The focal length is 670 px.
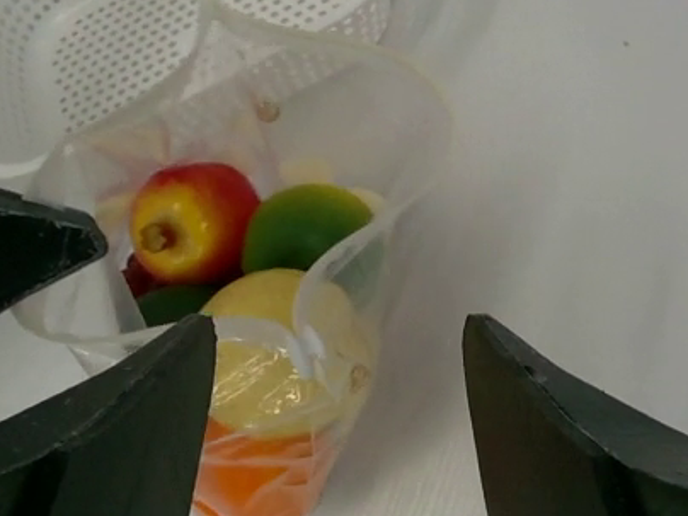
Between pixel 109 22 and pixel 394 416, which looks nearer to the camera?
pixel 394 416

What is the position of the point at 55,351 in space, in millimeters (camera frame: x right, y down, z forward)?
(-214, 69, 499)

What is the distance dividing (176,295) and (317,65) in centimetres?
20.2

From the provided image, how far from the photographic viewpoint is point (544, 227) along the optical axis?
42.3cm

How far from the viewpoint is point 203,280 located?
1.125ft

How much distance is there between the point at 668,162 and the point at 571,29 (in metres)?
0.119

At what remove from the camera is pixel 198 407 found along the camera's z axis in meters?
0.139

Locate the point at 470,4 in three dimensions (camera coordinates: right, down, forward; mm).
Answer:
(94, -189, 488)

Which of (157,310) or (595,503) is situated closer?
(595,503)

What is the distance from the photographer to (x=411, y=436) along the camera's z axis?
1.339 ft

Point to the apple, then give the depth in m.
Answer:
(191, 223), 0.334 m

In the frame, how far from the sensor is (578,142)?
1.420ft

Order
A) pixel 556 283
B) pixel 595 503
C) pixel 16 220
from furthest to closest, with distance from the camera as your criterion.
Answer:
pixel 556 283, pixel 16 220, pixel 595 503

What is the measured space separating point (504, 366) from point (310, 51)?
0.355m

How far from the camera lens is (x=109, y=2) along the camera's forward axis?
0.588m

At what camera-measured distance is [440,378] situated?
41.4 centimetres

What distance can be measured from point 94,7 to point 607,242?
478 mm

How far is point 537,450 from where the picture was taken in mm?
99
